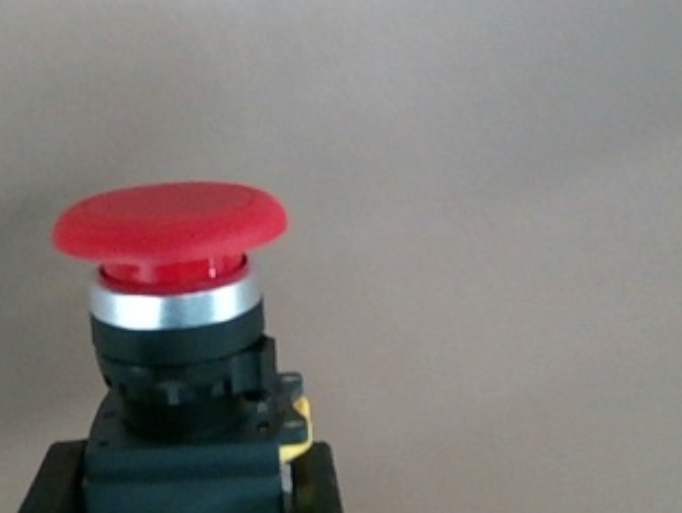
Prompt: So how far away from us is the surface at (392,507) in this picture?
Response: 372 mm

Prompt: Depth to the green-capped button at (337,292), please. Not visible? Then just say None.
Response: None

